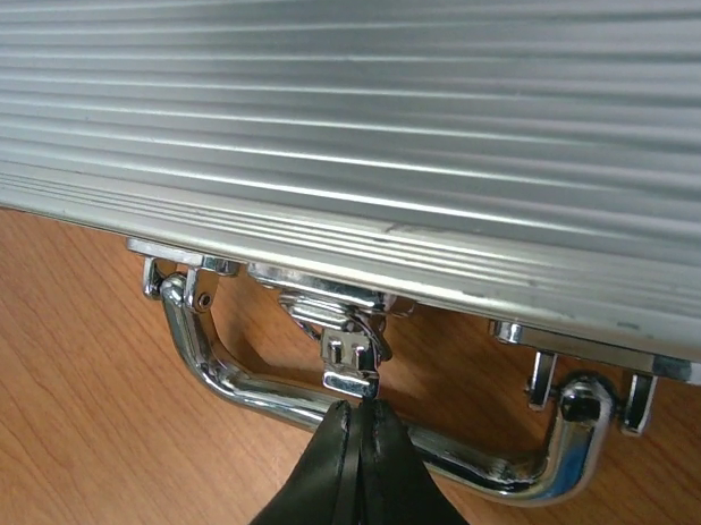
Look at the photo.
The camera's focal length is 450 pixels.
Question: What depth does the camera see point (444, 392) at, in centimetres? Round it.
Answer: It's roughly 11 cm from the lens.

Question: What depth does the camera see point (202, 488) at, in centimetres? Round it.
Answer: It's roughly 13 cm from the lens.

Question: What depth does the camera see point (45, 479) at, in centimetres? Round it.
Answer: It's roughly 16 cm from the lens.

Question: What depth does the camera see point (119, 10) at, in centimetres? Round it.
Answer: It's roughly 7 cm from the lens.

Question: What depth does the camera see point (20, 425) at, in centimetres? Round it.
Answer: It's roughly 17 cm from the lens.

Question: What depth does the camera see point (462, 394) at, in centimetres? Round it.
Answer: It's roughly 11 cm from the lens.

